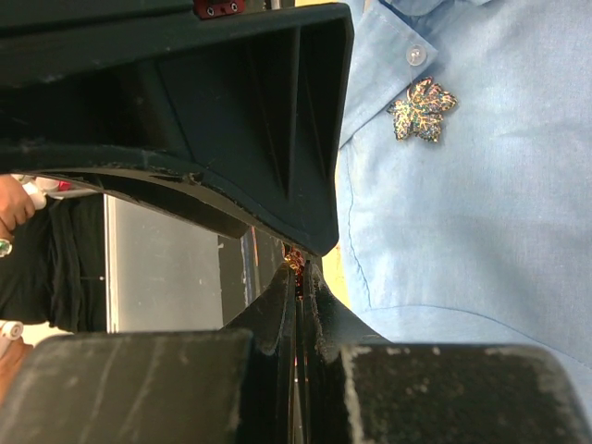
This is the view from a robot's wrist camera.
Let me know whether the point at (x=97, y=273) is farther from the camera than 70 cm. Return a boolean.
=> True
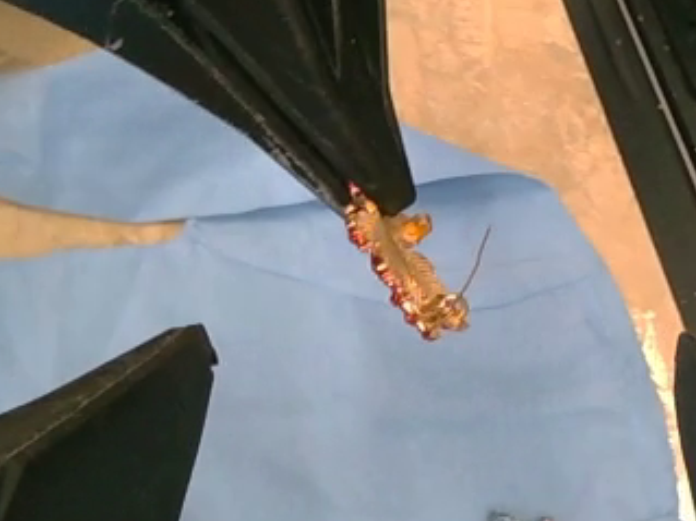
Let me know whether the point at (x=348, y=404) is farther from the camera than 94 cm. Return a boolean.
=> False
